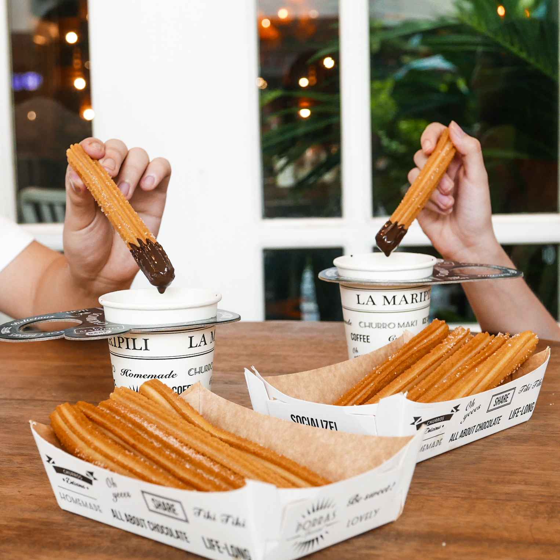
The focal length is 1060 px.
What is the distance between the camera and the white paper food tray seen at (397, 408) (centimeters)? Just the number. 65.2
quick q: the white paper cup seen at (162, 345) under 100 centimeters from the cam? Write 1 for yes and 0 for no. 1
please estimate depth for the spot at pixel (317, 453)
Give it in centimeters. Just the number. 62.3
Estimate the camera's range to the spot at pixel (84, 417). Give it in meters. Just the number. 0.652
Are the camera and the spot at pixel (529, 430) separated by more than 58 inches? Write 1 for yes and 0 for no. 0
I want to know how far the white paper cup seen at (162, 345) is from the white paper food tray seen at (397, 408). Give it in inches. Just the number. 7.0
